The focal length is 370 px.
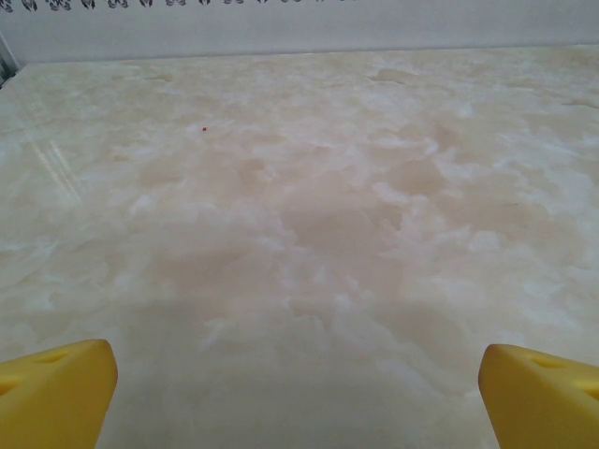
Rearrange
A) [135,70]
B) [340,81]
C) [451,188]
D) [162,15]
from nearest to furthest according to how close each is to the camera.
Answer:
[451,188]
[340,81]
[135,70]
[162,15]

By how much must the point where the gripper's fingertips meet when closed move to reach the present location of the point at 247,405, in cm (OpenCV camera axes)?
(-1.9, 3.8, 5.5)

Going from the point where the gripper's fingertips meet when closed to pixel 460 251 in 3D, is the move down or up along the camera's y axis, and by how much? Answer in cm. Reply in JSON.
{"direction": "up", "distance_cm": 2.1}

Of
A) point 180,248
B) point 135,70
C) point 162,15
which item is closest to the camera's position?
point 180,248

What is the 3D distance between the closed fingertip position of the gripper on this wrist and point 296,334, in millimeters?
78

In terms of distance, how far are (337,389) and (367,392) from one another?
12 mm

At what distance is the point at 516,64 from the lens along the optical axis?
351 mm

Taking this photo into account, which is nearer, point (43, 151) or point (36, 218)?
point (36, 218)

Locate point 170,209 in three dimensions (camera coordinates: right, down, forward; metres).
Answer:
(-0.076, -0.011, 0.227)

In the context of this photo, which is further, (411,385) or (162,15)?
(162,15)

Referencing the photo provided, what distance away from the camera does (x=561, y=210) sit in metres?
0.22

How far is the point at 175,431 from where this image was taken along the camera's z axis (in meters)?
0.14

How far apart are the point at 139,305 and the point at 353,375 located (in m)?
0.11

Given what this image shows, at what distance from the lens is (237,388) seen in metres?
0.15

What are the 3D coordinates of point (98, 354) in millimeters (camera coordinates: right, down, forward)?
(-47, 30, 88)

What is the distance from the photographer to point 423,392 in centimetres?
15.1

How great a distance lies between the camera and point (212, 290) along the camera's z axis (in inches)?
7.37

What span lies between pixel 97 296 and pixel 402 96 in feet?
0.90

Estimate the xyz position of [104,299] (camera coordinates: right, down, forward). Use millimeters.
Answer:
(-96, 37, 185)

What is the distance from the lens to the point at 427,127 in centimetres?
28.0

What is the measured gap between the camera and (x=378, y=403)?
5.85 inches

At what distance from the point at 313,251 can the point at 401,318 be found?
58 millimetres

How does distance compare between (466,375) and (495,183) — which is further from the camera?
(495,183)

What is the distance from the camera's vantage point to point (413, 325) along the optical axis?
171mm

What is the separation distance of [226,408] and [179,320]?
0.05m

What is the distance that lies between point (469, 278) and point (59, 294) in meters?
0.21

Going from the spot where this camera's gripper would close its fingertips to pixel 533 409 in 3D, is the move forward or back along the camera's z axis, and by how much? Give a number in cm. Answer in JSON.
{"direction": "back", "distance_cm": 1.9}
